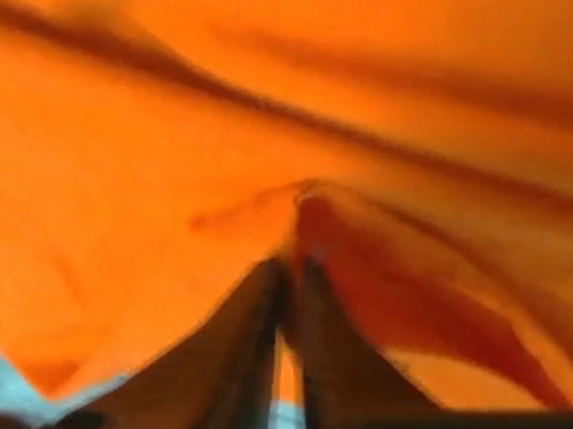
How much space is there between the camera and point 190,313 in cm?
19.4

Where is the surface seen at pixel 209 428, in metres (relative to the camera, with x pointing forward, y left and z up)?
(0.074, 0.007, -0.020)

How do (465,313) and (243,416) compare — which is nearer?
(243,416)

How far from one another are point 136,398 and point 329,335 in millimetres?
30

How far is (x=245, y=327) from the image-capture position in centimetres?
10.9

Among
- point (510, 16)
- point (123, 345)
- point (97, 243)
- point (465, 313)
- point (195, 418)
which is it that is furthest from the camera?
point (123, 345)

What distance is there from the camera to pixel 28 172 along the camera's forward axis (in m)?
0.18

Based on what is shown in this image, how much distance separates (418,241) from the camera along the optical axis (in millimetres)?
155

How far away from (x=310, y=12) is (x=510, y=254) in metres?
0.06

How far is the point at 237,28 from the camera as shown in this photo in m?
0.13

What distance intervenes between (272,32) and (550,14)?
4.6 centimetres

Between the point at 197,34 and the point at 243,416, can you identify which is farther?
the point at 197,34

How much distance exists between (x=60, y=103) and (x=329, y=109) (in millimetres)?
58

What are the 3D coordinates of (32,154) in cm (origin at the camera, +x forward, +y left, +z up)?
(17.4, 5.7, 1.4)

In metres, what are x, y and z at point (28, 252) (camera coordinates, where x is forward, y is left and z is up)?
(0.205, 0.067, -0.010)

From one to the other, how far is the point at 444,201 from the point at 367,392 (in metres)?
0.07

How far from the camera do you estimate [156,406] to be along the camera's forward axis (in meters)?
0.08

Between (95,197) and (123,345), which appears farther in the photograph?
(123,345)

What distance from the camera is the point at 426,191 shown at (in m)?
0.14

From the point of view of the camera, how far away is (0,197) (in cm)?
19.1

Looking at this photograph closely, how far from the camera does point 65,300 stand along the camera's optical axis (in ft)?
0.71

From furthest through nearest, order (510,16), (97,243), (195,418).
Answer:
1. (97,243)
2. (510,16)
3. (195,418)
